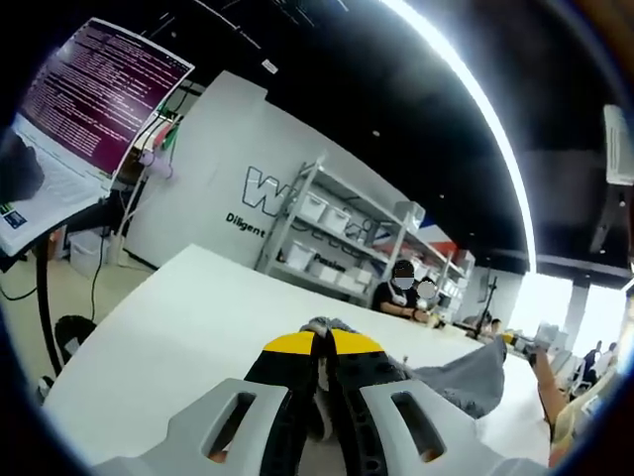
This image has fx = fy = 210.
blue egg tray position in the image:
no blue egg tray in view
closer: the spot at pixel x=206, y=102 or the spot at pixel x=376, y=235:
the spot at pixel x=206, y=102
